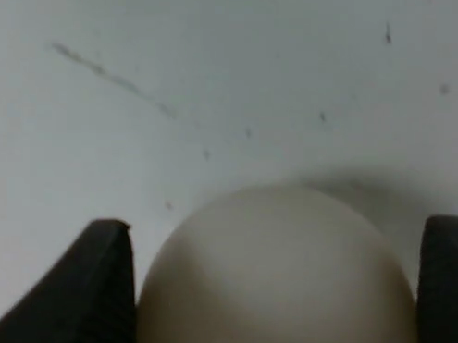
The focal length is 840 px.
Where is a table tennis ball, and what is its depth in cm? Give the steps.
Position in the image: (277, 303)
Edge pixels: (144, 285), (408, 285)
Span in pixels = 408 - 144 = 264 px
True span ≈ 3.6 cm
Depth = focal length × true span / span in pixels = 840 × 3.6 / 264 = 11.5 cm
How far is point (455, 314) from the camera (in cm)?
10.0
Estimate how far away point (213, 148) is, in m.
0.14
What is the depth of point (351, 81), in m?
0.14
